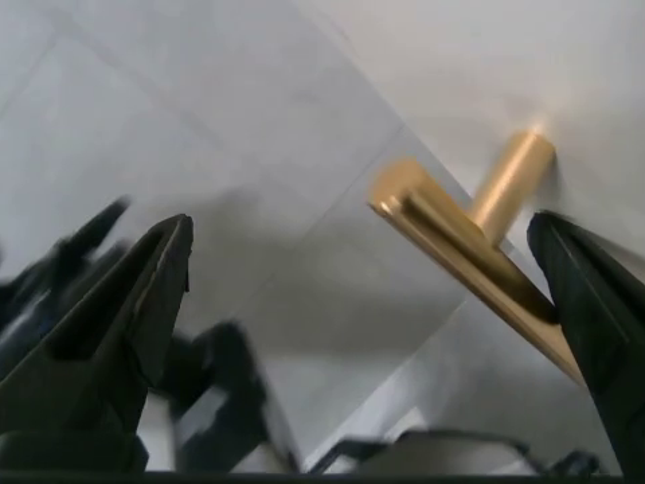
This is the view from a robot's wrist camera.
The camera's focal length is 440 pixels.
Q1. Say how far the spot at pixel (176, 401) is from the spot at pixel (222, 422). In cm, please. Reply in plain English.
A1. The distance separating the spot at pixel (176, 401) and the spot at pixel (222, 422) is roughly 9.3 centimetres.

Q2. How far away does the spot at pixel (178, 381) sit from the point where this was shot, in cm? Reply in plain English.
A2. The estimated depth of the spot at pixel (178, 381) from the camera is 72.3 centimetres.

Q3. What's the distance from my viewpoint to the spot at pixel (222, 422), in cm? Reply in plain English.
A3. From the lens, the spot at pixel (222, 422) is about 69.2 centimetres away.

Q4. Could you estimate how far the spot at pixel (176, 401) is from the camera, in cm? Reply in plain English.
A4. The distance between the lens and the spot at pixel (176, 401) is 72.8 centimetres.

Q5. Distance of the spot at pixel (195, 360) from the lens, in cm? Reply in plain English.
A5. In camera coordinates, the spot at pixel (195, 360) has a depth of 74.1 centimetres.

